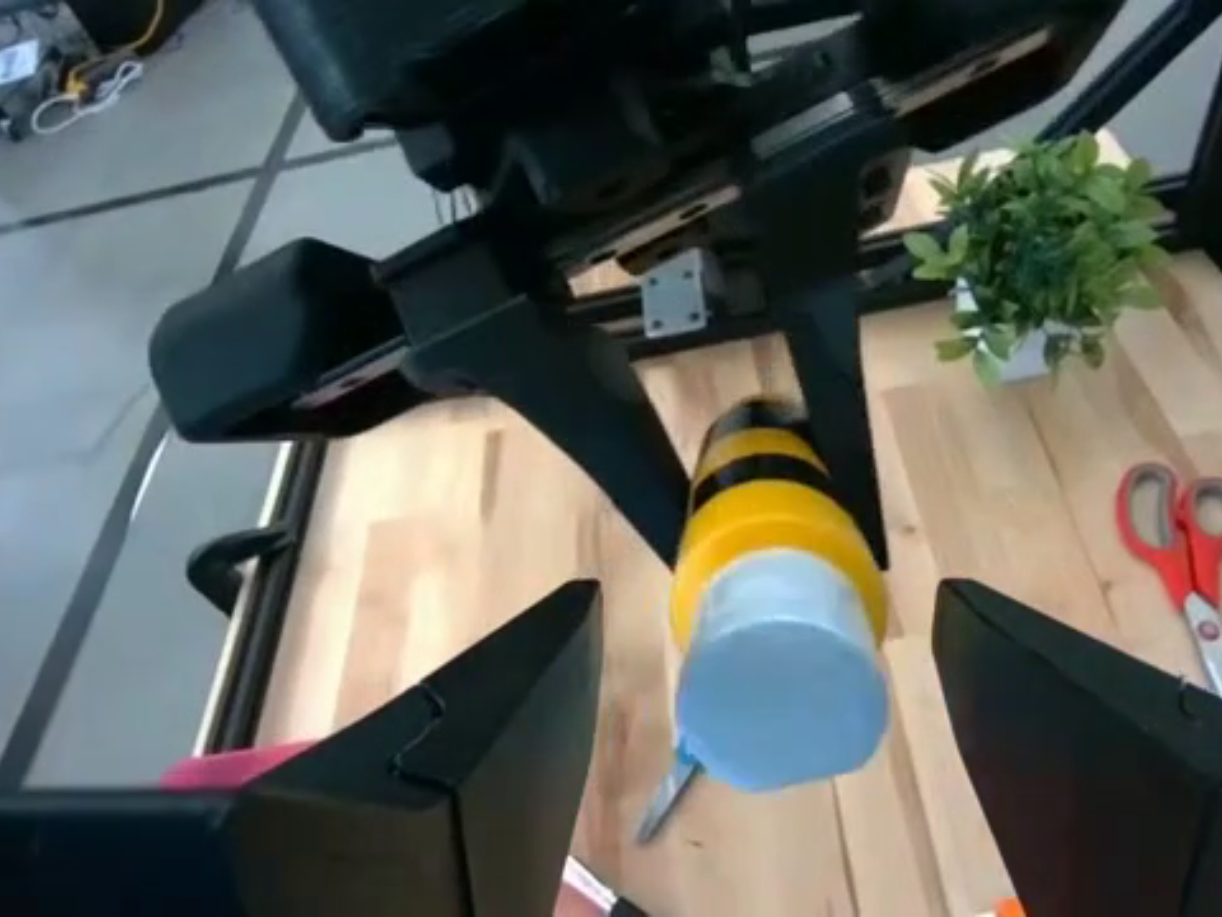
Question: How about the cap @ column 782, row 689, does it exceed 0.038 m across?
Answer: no

